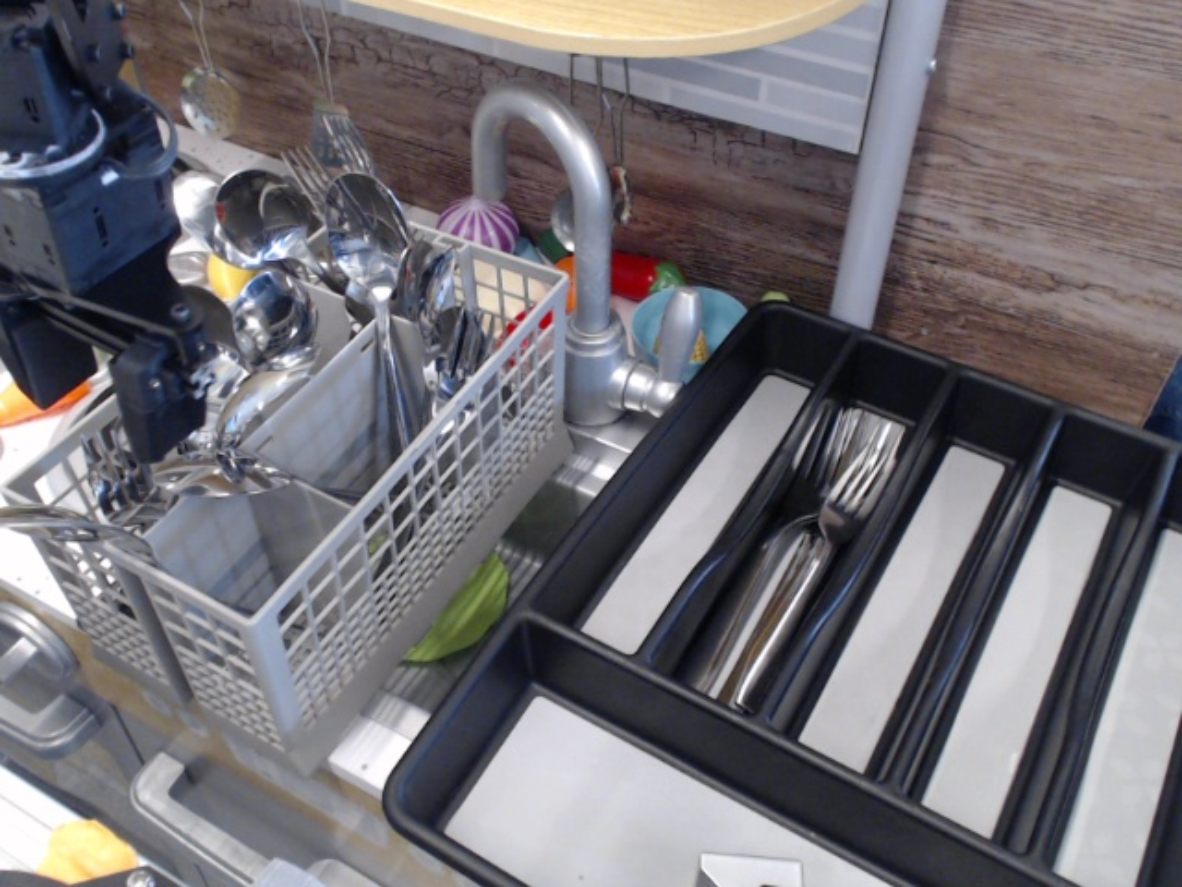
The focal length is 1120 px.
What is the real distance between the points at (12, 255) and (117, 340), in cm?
3.8
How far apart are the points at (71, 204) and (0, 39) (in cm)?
5.1
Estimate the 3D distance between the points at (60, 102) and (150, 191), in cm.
4.6
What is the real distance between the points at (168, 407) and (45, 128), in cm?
10.1
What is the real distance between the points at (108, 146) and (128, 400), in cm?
7.7
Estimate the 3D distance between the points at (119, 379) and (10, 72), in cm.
9.5
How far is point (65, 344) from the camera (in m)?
0.399
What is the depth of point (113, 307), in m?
0.333
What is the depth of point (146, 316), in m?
0.332
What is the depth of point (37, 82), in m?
0.293
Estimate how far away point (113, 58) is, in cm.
31.8
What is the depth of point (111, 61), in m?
0.317
